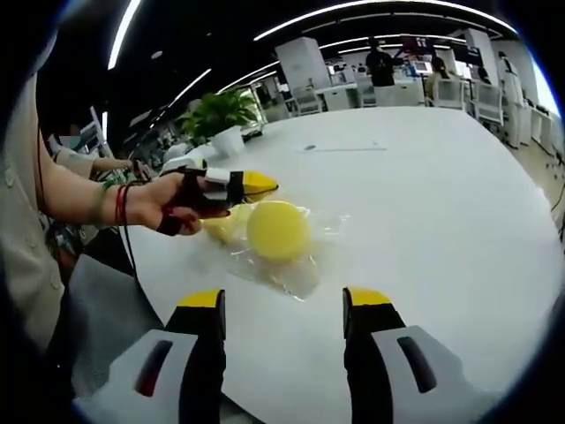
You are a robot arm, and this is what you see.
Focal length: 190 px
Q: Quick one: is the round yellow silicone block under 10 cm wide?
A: yes
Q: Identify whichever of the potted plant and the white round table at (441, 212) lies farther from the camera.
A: the potted plant
